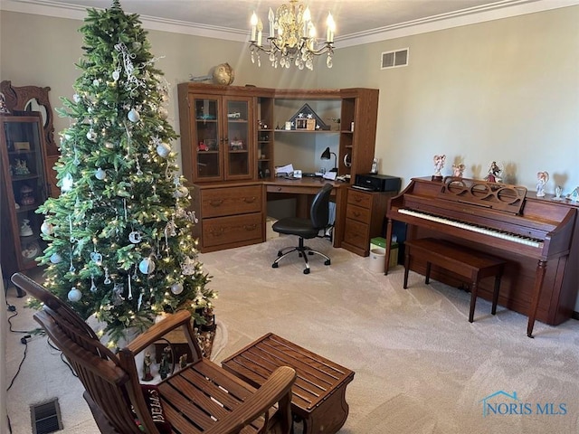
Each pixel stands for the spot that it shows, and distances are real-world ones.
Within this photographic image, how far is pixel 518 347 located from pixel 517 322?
0.40 m

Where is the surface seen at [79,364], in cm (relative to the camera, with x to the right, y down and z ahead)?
(-64, 45, 118)

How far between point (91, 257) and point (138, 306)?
39cm

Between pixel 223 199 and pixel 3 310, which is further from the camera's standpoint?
pixel 223 199

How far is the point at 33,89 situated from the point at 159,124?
190 centimetres

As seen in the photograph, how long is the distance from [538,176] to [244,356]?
2.61m

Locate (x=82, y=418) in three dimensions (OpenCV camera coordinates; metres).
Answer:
(-1.05, 1.03, 1.96)

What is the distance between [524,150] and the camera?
318 centimetres

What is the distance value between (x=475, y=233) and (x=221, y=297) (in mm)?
2098

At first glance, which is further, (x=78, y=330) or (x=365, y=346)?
(x=365, y=346)

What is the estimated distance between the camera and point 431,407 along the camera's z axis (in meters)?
2.06

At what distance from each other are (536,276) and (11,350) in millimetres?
3511

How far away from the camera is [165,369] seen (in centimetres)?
223

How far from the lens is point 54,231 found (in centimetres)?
221

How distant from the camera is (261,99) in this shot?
14.9 ft

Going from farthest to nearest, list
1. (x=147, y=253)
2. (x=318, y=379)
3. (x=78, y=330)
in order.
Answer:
(x=147, y=253), (x=318, y=379), (x=78, y=330)

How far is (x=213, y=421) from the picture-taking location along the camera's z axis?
1.45 m

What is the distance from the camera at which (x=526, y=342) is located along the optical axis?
8.81ft

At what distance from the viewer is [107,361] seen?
3.69ft

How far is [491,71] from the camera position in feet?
10.9

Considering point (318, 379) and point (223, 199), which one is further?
point (223, 199)

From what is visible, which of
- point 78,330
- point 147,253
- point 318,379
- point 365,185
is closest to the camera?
point 78,330

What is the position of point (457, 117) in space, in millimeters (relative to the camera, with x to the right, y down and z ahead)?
(1575, -930, 3607)
